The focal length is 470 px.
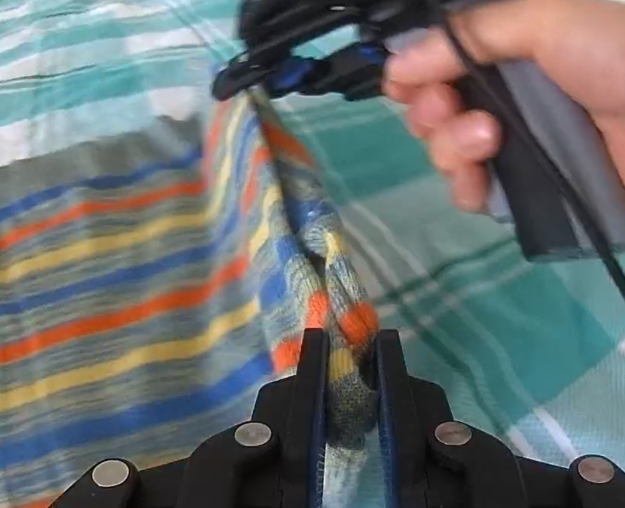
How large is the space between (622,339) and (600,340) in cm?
1.7

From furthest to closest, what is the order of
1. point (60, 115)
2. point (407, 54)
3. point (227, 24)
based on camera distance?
point (227, 24) → point (60, 115) → point (407, 54)

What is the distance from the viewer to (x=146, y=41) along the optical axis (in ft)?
1.503

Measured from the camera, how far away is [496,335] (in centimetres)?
22.6

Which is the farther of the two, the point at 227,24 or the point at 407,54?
the point at 227,24

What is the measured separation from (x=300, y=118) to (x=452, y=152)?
21.9cm

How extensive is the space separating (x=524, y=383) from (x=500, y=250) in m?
0.093

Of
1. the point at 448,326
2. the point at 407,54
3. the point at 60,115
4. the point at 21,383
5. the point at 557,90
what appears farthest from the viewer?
the point at 60,115

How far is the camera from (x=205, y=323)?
21.4 cm

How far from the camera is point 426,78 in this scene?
15.4cm

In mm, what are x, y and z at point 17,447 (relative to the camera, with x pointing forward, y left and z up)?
(159, 127, -84)

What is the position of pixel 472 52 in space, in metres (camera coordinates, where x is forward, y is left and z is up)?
(0.135, -0.051, 0.065)

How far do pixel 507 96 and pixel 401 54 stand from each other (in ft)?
0.146

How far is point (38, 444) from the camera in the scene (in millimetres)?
162

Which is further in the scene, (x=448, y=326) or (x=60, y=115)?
(x=60, y=115)

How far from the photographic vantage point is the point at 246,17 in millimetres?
182

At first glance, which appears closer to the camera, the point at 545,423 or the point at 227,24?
the point at 545,423

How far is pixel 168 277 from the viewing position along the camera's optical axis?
0.231 m

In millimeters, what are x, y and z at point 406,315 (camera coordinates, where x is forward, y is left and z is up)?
(234, -47, -32)

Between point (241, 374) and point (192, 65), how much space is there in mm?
321

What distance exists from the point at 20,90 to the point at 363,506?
1.441ft

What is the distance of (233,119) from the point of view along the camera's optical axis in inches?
9.17

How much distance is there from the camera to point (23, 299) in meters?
0.210
